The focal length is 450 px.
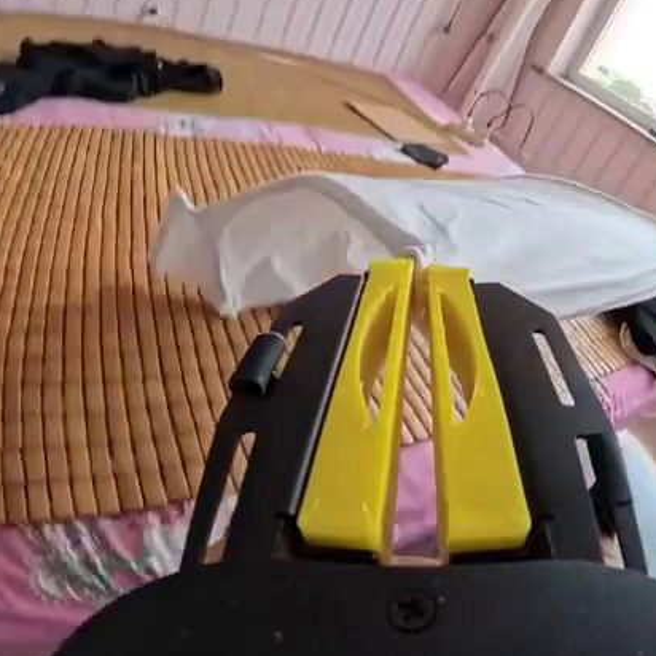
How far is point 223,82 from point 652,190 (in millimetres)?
1796

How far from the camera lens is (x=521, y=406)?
7.7 centimetres

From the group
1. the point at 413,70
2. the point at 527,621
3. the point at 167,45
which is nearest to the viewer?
the point at 527,621

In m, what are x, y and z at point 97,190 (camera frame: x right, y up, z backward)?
(-0.420, 0.226, -0.738)

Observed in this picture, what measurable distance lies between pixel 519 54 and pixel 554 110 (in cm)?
38.3

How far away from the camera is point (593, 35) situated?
5.722 ft

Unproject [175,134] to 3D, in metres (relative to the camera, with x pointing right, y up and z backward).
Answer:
(-0.372, 0.432, -0.972)

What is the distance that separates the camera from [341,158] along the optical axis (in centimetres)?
114.8

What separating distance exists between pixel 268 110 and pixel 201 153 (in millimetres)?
407

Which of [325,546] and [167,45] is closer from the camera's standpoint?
[325,546]

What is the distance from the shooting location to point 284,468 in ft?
0.246

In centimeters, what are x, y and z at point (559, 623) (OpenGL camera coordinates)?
(2.6, -3.8, -4.5)

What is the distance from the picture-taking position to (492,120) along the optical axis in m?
2.174

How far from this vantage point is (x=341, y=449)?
77 mm

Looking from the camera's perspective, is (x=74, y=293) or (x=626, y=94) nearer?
(x=74, y=293)

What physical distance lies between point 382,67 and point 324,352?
242.8cm

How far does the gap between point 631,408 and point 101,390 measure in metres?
0.933

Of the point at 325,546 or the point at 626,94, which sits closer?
the point at 325,546

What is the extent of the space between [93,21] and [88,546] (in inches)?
73.20

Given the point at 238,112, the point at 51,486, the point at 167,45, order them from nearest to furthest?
the point at 51,486 → the point at 238,112 → the point at 167,45

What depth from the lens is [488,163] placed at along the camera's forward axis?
1527 mm

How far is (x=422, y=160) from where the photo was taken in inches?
51.13

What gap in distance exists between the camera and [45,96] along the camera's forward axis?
0.902m
